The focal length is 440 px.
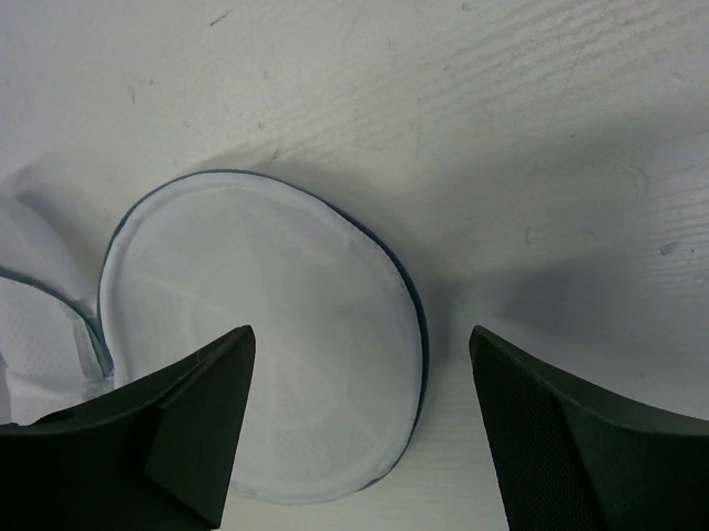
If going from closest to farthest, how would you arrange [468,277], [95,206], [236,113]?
1. [468,277]
2. [236,113]
3. [95,206]

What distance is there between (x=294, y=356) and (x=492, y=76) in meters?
0.138

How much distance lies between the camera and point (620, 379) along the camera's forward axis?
14.6 centimetres

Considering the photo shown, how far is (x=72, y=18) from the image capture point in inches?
8.11

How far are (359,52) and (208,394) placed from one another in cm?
12.1

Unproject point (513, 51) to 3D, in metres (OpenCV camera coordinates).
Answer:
(0.045, -0.067, 0.130)

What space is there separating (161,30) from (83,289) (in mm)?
166

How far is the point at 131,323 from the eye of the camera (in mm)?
240

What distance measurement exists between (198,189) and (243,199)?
0.084 ft

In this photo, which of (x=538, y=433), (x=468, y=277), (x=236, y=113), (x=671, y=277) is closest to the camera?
(x=538, y=433)

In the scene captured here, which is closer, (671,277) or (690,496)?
(690,496)

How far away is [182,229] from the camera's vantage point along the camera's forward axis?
0.205m

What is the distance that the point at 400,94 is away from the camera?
0.488ft

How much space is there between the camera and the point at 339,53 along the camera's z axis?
0.154 m

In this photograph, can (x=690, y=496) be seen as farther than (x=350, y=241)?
No

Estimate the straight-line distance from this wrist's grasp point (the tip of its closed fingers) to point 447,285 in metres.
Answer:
0.038

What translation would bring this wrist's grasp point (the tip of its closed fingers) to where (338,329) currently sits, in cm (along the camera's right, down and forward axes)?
(-0.9, 0.6, 3.3)

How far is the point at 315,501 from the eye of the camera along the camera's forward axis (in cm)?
22.2

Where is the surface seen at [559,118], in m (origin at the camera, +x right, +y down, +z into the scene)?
(0.059, -0.046, 0.130)

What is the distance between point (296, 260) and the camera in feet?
0.595

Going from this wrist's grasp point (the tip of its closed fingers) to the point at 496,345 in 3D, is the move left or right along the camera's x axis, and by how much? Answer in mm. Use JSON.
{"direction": "right", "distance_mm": 39}

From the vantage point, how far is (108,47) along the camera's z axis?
0.201 meters

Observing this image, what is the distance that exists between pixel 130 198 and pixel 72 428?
19.7cm

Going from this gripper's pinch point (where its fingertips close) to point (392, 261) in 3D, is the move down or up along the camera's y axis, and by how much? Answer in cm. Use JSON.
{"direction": "up", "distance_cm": 2.2}

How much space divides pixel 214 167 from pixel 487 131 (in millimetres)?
120

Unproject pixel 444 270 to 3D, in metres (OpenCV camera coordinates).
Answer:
(0.030, -0.001, 0.162)

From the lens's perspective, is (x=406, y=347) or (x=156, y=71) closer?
(x=406, y=347)
